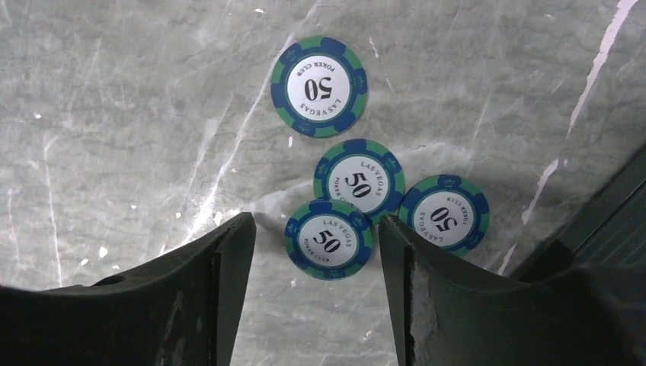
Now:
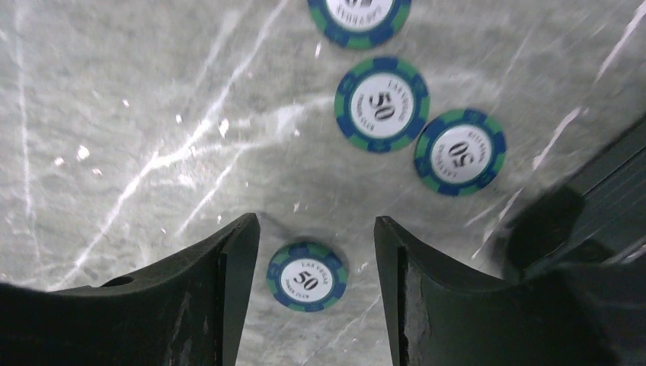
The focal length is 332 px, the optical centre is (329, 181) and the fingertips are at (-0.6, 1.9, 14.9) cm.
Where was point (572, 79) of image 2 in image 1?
[543, 134]
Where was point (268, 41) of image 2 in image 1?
[245, 140]
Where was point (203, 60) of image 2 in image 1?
[192, 164]
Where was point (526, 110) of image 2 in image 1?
[501, 168]
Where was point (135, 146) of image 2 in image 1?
[145, 242]
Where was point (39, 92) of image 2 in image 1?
[64, 206]
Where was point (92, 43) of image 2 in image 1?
[102, 162]
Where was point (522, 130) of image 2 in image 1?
[503, 188]
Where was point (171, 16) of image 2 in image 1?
[162, 131]
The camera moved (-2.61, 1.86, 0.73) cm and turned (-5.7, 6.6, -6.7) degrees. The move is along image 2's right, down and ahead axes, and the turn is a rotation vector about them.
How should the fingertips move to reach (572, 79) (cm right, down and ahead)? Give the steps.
Match in image 1: (543, 134)
Lens distortion: small
With the camera's turn undone = (543, 134) rotated by (5.7, -6.6, 6.7) degrees = (501, 126)
Disparity in x = 501 - 572 = -71 px
Pixels from centre = 501 - 329 = 172 px
Depth = (focal length * move right - pixels from centre * move ahead) / disparity = (332 * (-2.61) - 172 * 0.73) / (-71) = (-866.52 - 125.56) / (-71) = -992.08 / (-71) = 14.0 cm
Right of the camera ~ 10.4 cm
Down from the camera ~ -4.3 cm
Offset = (right, down, depth) - fingertips = (10.4, -4.3, 14.0) - (-0.6, 1.9, 14.9) = (11.0, -6.2, -0.9) cm
Between the fingers? no
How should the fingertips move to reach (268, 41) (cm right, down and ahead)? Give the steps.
Match in image 1: (245, 140)
Lens distortion: small
With the camera's turn undone = (245, 140) rotated by (5.7, -6.6, 6.7) degrees = (209, 91)
Disparity in x = 209 - 268 = -59 px
Pixels from centre = 209 - 329 = -120 px
Depth = (focal length * move right - pixels from centre * move ahead) / disparity = (332 * (-2.61) - (-120) * 0.73) / (-59) = (-866.52 - (-87.6)) / (-59) = -778.92 / (-59) = 13.2 cm
Right of the camera = (x - centre x) * depth / focal length = (268 - 329) * 13.2 / 332 = -2.4 cm
Down from the camera = (y - centre y) * depth / focal length = (41 - 181) * 13.2 / 332 = -5.6 cm
Offset = (right, down, depth) - fingertips = (-2.4, -5.6, 13.2) - (-0.6, 1.9, 14.9) = (-1.8, -7.5, -1.7) cm
Between the fingers? no
